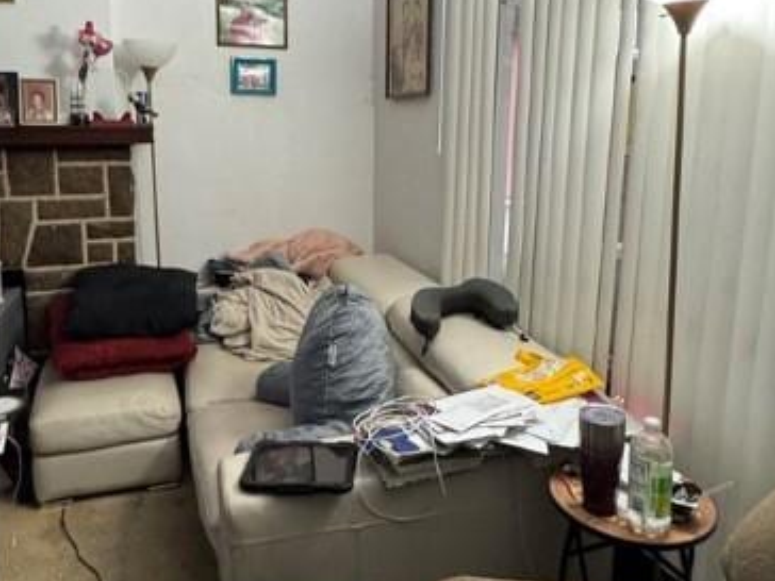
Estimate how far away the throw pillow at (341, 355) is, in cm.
182.6
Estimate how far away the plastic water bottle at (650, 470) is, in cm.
133.5
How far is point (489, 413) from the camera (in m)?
1.629
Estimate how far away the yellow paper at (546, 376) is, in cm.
183.7
